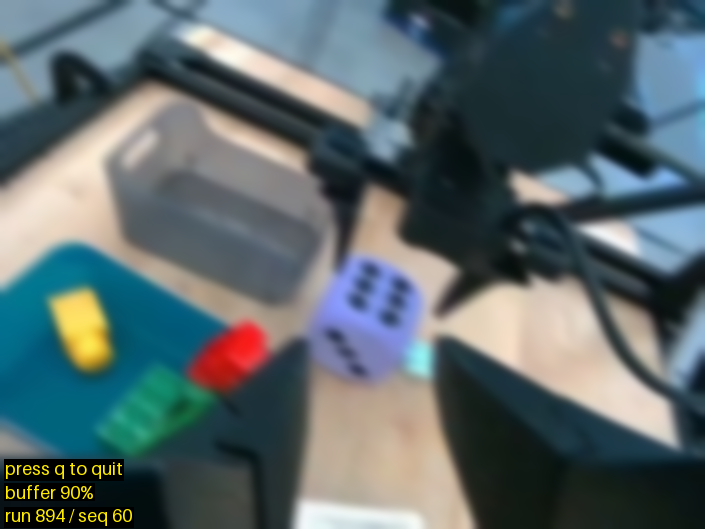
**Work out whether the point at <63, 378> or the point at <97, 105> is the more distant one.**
the point at <97, 105>

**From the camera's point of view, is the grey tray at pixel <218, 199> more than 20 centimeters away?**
yes

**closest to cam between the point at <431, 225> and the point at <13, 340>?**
the point at <431, 225>

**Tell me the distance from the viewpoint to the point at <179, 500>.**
3.6 centimeters

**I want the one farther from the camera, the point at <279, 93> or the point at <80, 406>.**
the point at <279, 93>

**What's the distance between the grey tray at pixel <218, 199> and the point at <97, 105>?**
18.0 centimeters

